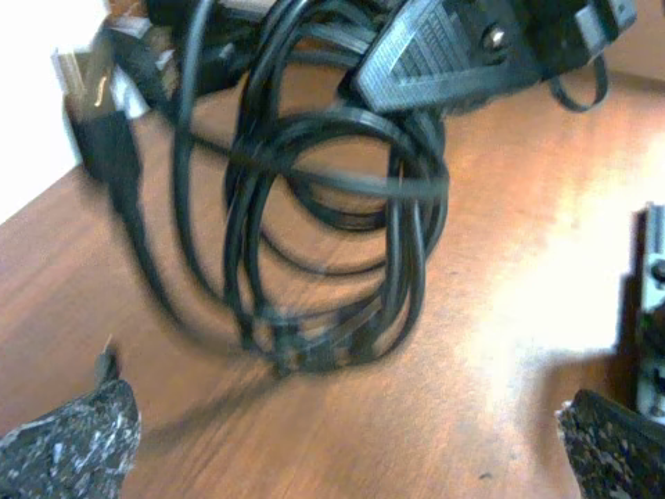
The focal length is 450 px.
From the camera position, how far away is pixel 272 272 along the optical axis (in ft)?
1.705

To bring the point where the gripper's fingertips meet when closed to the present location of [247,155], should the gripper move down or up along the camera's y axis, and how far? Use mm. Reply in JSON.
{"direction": "up", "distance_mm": 64}

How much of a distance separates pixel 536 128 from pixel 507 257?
0.896 ft

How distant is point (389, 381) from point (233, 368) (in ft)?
0.504

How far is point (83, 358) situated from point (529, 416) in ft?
1.433

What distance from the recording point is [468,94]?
0.570 ft

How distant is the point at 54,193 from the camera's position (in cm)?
62.2

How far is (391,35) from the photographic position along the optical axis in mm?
162

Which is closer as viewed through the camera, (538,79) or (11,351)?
(538,79)

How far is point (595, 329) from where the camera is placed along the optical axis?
453 mm

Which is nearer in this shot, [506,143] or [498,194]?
[498,194]

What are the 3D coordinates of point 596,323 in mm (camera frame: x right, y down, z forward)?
(280, 79, 458)

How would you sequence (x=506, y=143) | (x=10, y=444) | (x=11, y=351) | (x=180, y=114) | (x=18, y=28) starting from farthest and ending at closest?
(x=506, y=143) > (x=18, y=28) > (x=11, y=351) > (x=180, y=114) > (x=10, y=444)

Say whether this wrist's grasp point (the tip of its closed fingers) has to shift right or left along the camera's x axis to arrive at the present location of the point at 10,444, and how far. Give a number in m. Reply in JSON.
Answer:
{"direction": "left", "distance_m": 0.052}

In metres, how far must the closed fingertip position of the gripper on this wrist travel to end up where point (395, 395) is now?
0.346

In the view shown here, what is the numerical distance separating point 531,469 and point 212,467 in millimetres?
273

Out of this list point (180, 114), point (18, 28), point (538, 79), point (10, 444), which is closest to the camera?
point (10, 444)

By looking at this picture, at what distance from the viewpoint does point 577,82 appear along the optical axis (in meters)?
0.753

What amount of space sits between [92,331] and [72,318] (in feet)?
0.105

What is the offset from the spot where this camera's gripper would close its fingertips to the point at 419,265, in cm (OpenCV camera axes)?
(2.9, -2.8, 7.9)

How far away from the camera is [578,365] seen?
0.430 metres

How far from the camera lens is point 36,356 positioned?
0.467m

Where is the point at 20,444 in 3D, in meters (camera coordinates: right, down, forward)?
(-0.045, 0.028, 0.068)

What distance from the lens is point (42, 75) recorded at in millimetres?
584

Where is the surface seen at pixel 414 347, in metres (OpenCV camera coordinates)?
(0.084, 0.099, 0.451)

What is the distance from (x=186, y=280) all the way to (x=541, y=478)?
40.6cm

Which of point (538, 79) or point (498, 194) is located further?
point (498, 194)
